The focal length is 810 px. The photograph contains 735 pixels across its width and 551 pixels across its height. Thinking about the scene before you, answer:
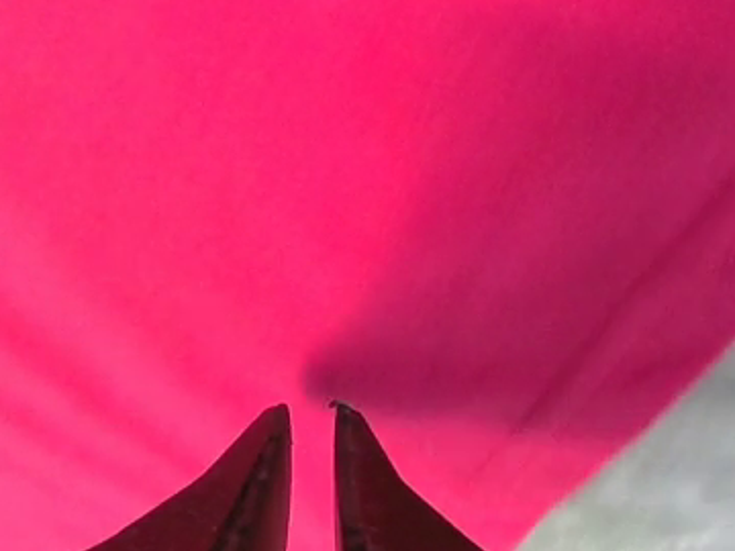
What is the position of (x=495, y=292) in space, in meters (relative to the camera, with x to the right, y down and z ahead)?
(0.021, 0.003, 0.135)

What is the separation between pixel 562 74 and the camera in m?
0.106

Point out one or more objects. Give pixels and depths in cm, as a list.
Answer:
- fabric (182,109): 11.7 cm

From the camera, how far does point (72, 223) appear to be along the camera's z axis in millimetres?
139

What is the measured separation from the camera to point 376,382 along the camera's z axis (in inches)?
6.16

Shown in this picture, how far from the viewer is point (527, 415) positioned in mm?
156

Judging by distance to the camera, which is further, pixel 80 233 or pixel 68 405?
pixel 68 405

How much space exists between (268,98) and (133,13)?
0.068 feet

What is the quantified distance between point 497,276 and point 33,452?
0.135 metres

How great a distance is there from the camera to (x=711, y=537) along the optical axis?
0.174 meters

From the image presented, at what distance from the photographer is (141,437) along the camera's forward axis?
18.5 centimetres

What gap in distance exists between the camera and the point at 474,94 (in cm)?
10.9

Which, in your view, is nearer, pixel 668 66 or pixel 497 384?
pixel 668 66

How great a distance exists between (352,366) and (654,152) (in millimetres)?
69

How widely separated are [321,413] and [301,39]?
84mm

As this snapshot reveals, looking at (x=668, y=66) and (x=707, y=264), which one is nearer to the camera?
(x=668, y=66)

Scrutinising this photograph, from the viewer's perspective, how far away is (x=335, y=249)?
0.438ft

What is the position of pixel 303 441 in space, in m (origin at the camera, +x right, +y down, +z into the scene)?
(-0.014, 0.037, 0.175)
